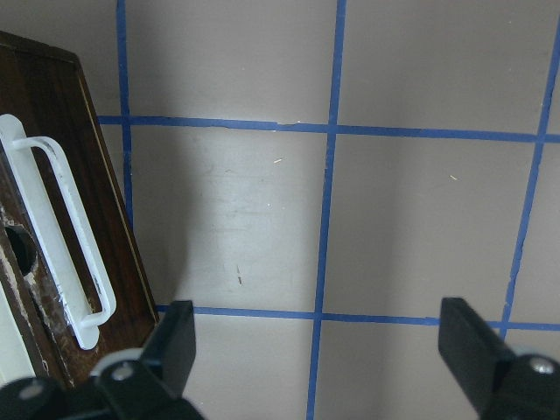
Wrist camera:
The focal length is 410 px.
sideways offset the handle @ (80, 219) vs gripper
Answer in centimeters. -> 18.1 centimetres to the left
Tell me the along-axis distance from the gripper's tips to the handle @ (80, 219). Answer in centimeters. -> roughly 16.8 centimetres
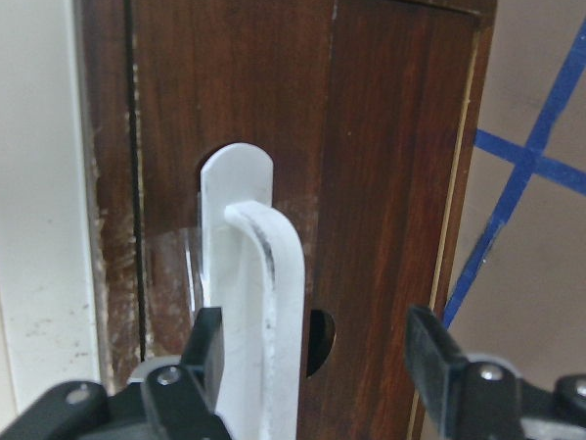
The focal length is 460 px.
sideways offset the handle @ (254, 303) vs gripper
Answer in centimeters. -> 2.2 centimetres to the left
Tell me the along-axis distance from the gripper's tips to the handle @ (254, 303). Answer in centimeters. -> roughly 2.3 centimetres
